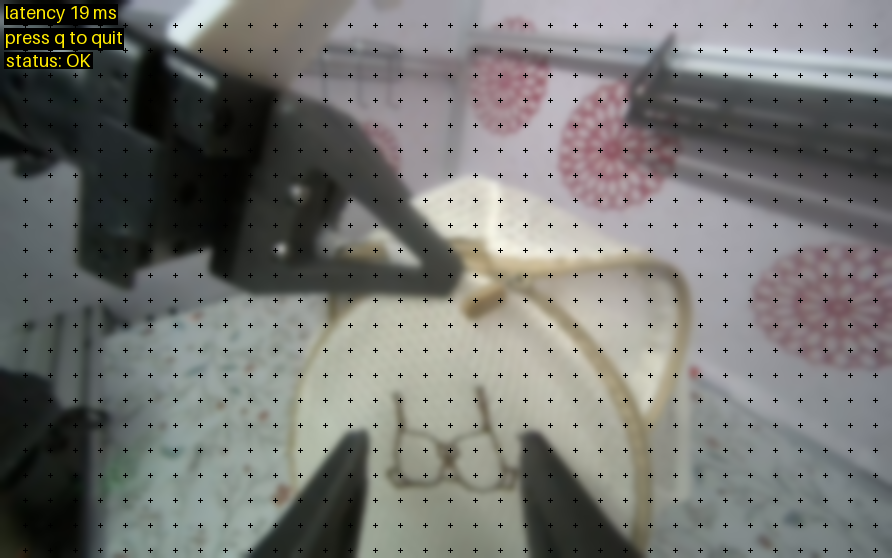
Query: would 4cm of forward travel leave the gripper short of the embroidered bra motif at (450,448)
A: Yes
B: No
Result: B
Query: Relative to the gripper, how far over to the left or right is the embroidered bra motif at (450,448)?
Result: 0.3cm right.
